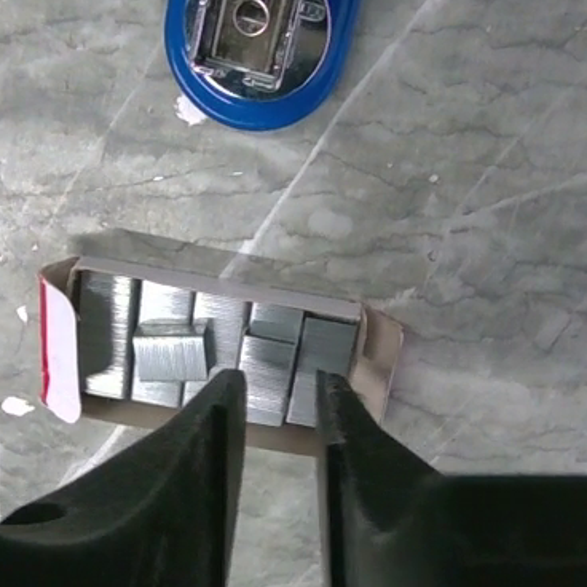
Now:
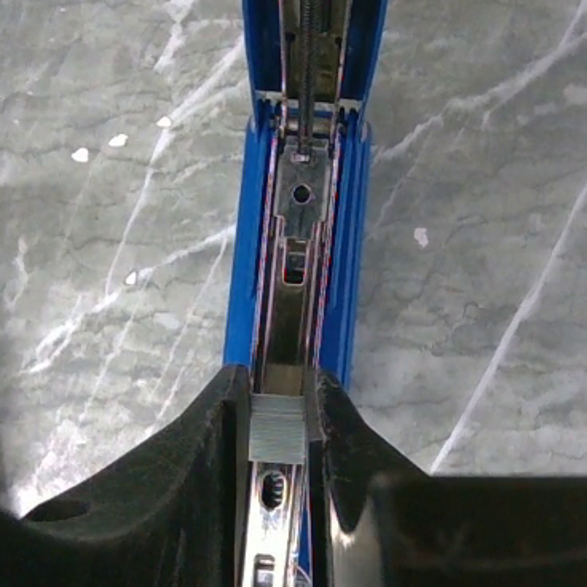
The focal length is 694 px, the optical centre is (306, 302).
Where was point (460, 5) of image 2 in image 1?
out of view
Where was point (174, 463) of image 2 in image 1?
on the gripper
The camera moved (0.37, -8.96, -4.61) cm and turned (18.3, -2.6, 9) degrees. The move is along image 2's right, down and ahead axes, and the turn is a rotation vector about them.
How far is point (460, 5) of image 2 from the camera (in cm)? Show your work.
Match in image 1: out of view, so can't triangulate
Depth ~ 17.7 cm
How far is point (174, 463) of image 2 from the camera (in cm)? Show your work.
Match in image 1: it moves with the camera, so can't triangulate
Depth ~ 9.4 cm
